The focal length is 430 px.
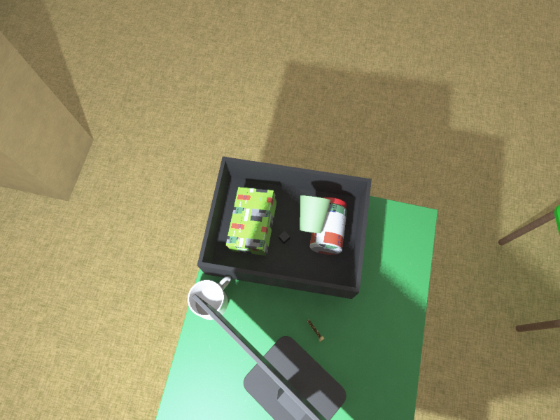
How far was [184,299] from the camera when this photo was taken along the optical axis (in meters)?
1.894

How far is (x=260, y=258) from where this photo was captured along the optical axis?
1.185 metres

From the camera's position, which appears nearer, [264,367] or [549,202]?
[264,367]

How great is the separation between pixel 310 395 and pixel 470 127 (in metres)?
1.659

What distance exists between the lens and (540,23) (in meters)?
2.379

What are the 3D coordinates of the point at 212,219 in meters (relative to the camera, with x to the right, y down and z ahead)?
(-0.173, 0.024, 1.108)

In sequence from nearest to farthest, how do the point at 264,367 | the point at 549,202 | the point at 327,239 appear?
the point at 264,367 → the point at 327,239 → the point at 549,202

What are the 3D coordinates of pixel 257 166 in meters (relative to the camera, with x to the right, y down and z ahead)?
(-0.061, -0.117, 1.156)

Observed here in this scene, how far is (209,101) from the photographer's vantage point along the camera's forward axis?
2222mm

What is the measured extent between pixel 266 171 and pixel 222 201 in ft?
0.493

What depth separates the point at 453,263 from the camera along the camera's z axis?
194.3cm

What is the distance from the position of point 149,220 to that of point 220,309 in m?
1.063

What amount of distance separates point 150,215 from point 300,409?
1.414m

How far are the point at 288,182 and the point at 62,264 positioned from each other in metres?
1.276

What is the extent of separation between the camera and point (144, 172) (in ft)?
6.868

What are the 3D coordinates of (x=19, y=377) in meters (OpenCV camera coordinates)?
(-1.077, 0.694, 1.792)

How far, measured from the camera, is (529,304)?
6.175ft

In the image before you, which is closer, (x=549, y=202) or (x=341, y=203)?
(x=341, y=203)

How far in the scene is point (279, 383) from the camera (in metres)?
0.706

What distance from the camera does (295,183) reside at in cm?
122.5

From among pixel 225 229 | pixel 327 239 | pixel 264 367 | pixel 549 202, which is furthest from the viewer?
pixel 549 202

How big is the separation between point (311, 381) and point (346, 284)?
0.263 m
